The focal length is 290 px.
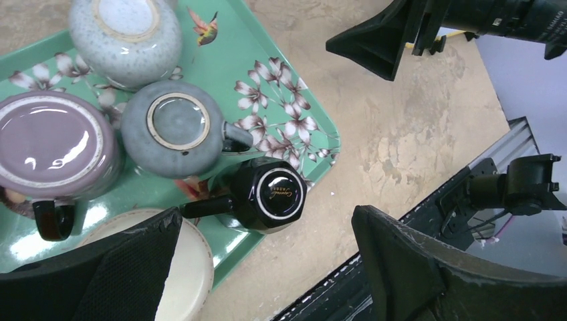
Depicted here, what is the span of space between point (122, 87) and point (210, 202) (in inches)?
6.02

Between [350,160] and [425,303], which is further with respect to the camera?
[350,160]

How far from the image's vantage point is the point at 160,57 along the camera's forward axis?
0.878 feet

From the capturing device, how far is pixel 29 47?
27.6 cm

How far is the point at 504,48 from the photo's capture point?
66.1cm

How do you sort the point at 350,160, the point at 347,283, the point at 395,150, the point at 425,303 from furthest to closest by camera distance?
the point at 395,150 > the point at 350,160 > the point at 347,283 > the point at 425,303

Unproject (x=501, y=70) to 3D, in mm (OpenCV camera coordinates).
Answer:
(514, -223, 684)

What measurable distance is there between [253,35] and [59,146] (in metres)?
0.278

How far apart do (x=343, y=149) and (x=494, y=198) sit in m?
0.294

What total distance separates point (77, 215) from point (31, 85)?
0.137 meters

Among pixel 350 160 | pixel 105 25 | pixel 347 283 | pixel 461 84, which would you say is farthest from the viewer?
pixel 461 84

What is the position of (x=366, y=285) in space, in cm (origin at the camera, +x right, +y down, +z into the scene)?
(11.7, 18.3, 42.8)

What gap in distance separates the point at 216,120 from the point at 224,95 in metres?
0.106

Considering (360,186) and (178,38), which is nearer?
(178,38)

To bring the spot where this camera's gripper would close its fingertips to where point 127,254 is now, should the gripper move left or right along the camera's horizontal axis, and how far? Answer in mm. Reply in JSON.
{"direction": "left", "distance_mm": 47}

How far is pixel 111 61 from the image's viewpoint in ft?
0.823

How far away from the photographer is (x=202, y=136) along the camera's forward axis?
262mm

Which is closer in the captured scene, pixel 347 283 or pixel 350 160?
pixel 347 283

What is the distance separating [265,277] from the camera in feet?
1.200

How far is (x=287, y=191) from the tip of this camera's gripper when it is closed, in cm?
12.0

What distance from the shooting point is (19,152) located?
0.204 meters

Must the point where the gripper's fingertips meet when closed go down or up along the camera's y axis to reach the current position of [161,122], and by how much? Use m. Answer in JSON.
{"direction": "up", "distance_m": 0.061}

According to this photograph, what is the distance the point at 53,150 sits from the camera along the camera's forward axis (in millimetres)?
213

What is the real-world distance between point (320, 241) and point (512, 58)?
642 millimetres

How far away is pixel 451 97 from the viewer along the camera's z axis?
58.9cm

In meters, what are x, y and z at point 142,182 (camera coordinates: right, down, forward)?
(-0.159, 0.021, 0.314)

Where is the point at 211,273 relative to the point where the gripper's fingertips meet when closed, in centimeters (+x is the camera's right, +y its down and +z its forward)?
(-5.3, 6.3, 8.1)
